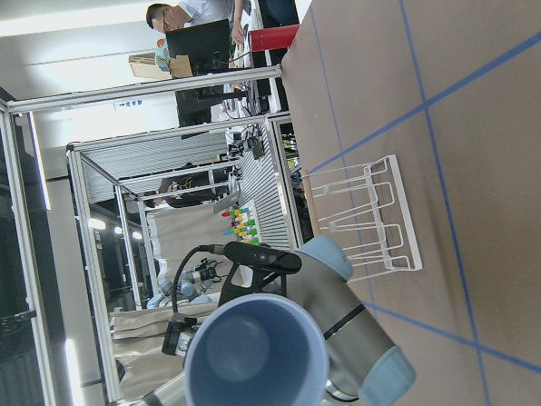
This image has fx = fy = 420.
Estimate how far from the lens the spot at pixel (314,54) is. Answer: About 113.9 cm.
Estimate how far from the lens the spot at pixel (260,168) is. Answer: About 242.0 cm.
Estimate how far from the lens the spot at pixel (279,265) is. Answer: About 45.2 cm.
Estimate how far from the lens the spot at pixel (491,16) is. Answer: About 51.7 cm.
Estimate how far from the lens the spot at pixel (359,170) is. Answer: About 99.6 cm.
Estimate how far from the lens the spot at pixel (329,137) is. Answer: About 115.7 cm.
